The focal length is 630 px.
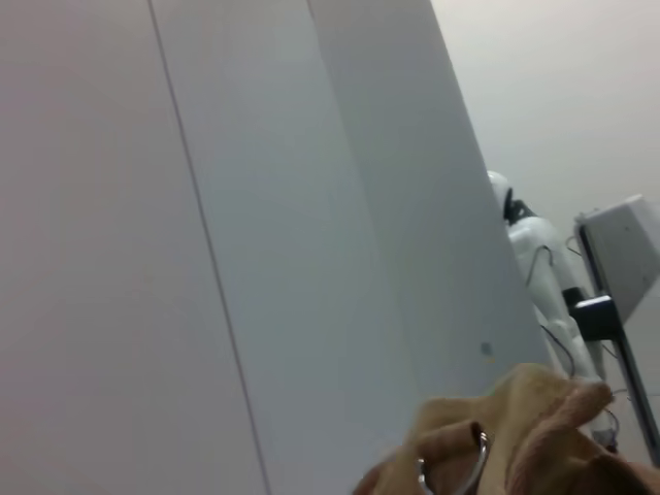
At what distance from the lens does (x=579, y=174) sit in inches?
103.02

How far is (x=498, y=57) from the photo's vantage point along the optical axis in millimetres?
2818

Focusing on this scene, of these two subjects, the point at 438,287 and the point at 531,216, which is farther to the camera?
the point at 531,216

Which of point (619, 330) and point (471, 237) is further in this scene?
point (619, 330)

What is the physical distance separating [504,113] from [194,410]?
99.83 inches

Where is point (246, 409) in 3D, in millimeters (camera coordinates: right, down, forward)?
(-73, 155, 610)

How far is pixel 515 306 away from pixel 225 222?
73.1cm

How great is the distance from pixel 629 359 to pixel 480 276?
1.170 metres

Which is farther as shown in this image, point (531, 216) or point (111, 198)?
point (531, 216)

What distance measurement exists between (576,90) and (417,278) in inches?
77.44

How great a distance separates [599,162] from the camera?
256.6 centimetres

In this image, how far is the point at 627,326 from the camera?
203.4 centimetres

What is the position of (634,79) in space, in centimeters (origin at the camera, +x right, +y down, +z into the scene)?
(121.7, -66.5, 247.6)

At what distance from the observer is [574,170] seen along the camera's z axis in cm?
262.4

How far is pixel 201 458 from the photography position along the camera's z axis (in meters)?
0.548

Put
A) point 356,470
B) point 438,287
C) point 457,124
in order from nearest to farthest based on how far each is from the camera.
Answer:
point 356,470 → point 438,287 → point 457,124

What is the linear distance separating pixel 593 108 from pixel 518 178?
1.335 ft

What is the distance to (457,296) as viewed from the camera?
1.073 metres

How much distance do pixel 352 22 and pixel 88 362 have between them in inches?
32.87

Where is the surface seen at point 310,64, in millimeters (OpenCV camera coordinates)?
(-18, -287, 973)

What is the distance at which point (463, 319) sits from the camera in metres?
1.064

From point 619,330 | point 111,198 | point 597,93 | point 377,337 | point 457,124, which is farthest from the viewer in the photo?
point 597,93

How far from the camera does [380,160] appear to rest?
3.400ft
